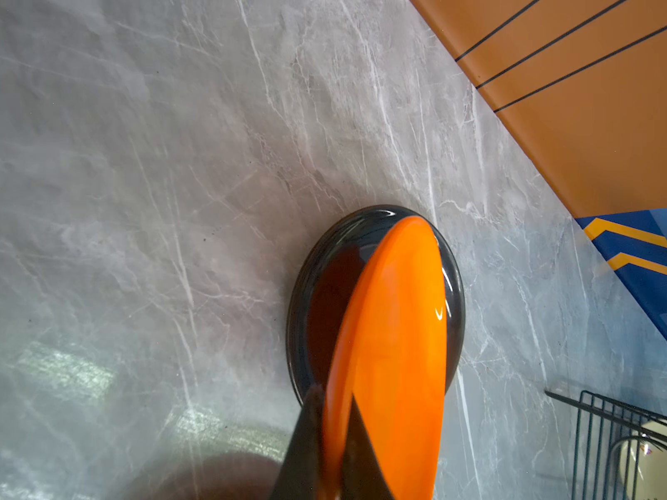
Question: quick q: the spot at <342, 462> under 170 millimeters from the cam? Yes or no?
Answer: Yes.

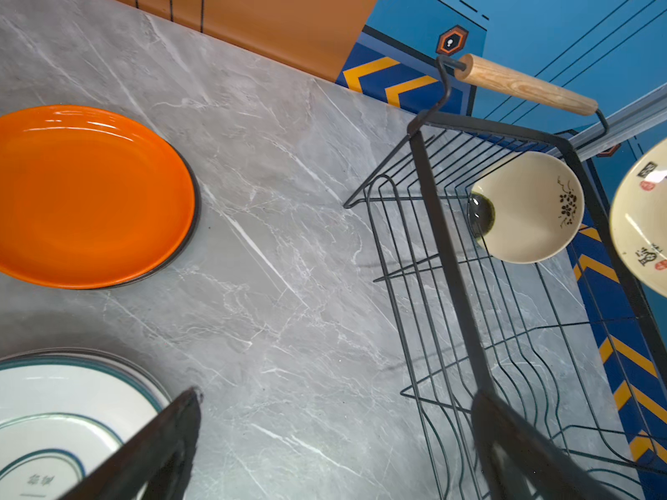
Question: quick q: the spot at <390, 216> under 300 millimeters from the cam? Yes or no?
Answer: No.

